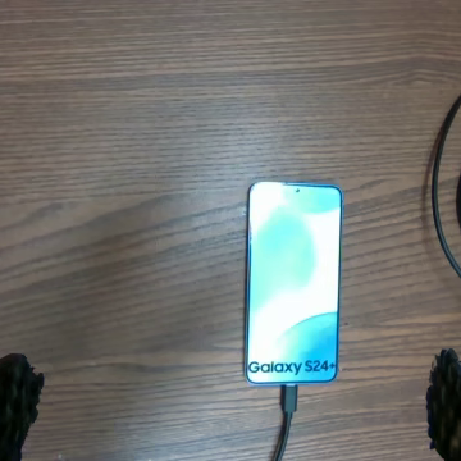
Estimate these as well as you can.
The phone is approximately 2.9 inches in width.
From the lens, the phone is about 12.9 inches away.
Along its longest axis, the phone measures 6.2 inches.
